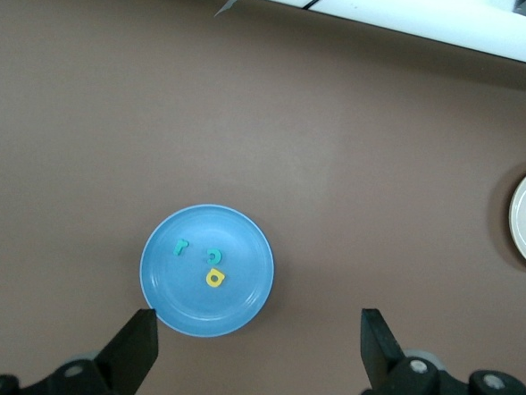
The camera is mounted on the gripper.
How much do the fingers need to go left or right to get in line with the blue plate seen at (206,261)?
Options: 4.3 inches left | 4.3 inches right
4.3 inches left
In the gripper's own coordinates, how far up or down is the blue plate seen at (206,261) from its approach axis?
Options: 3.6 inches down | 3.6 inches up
3.6 inches down
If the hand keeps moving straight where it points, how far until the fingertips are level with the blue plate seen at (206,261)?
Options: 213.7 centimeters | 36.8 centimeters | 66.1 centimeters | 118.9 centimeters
36.8 centimeters
